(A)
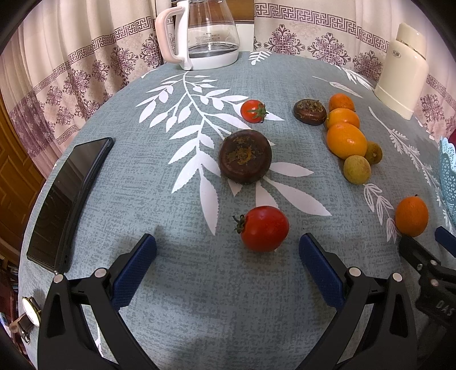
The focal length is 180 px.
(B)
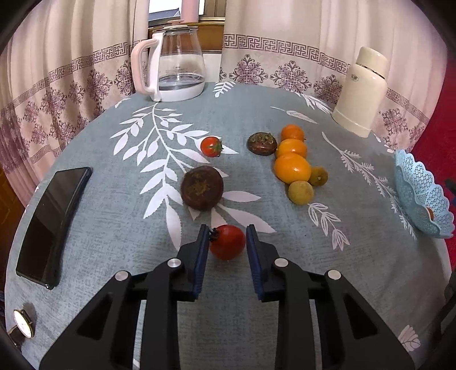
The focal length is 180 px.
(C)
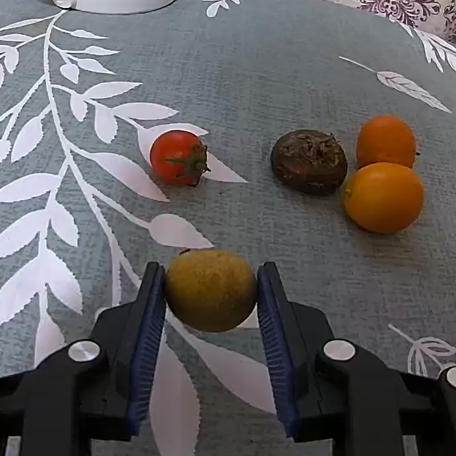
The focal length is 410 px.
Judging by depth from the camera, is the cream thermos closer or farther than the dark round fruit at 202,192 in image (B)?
Farther.
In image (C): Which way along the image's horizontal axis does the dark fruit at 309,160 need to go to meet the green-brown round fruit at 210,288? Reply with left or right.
Left.
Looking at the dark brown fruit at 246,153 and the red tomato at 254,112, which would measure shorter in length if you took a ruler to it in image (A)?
The red tomato.
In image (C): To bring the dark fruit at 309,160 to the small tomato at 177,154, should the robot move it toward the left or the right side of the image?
Left.
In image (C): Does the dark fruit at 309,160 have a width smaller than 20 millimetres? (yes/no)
No.
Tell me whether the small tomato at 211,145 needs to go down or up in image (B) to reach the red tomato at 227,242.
Down.
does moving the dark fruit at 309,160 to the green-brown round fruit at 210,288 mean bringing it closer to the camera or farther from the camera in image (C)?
Closer.
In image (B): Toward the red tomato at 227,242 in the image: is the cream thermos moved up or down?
Down.
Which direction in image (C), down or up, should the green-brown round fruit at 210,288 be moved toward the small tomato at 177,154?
Up.
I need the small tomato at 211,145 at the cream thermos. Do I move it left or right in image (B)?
Right.
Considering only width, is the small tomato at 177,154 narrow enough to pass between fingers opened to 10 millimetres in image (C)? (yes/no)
No.
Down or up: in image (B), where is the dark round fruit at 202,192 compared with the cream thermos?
Down.
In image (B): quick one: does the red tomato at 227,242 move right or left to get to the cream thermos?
Right.
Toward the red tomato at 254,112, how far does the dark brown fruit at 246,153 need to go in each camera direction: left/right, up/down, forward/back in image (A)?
15 millimetres right, 54 millimetres up and 45 millimetres forward.
